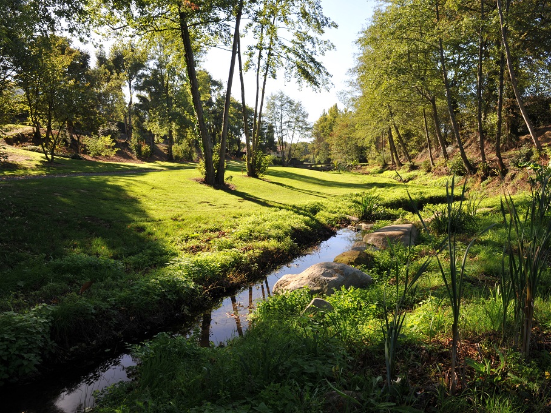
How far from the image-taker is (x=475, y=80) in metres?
20.4

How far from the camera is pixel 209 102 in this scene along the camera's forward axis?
5487 cm

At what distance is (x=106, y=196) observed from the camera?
37.1 feet

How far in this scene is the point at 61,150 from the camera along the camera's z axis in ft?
91.1

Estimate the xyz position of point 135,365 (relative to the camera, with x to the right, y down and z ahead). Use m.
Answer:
(-1.87, 2.14, 4.39)

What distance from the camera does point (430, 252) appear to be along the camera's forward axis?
6785 mm

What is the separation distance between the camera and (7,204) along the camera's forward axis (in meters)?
8.09

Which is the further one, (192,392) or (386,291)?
(386,291)

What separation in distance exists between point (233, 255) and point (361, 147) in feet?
153

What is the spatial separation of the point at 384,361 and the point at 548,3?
21.9 metres

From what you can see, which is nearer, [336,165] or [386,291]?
[386,291]

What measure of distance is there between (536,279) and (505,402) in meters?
0.91

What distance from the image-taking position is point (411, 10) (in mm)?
17218

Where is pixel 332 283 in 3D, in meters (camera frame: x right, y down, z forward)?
(0.97, 1.30, 5.45)

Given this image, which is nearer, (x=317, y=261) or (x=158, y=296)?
(x=158, y=296)

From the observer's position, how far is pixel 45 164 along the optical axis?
1907cm

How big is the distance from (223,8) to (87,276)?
13004 millimetres

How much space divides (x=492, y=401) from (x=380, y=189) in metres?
17.6

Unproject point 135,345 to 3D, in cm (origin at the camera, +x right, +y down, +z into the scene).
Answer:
(-179, 179, 418)

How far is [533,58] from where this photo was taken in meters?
19.9

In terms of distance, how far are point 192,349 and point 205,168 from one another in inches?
572

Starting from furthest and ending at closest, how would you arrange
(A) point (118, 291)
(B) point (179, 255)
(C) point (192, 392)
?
(B) point (179, 255)
(A) point (118, 291)
(C) point (192, 392)

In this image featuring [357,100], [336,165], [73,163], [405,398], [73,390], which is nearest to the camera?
[405,398]
